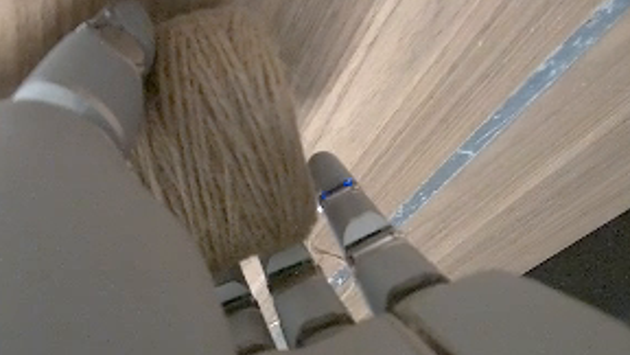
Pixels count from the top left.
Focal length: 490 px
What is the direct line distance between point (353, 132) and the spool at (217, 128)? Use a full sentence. The direct distance between point (353, 132) and the spool at (217, 128) works out to 14.8 cm.
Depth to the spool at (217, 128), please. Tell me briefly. The depth at the spool at (217, 128) is 12.1 cm.
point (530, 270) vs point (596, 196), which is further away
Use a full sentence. Of point (530, 270) and point (596, 196), the one with the larger depth is point (530, 270).
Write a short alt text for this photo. Robot hand holding brown twine
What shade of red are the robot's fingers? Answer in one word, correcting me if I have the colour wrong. Grey
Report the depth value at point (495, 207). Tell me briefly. The z-distance from the camera to point (495, 207) is 41.3 cm.
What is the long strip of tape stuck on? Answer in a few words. A wood-grain surface
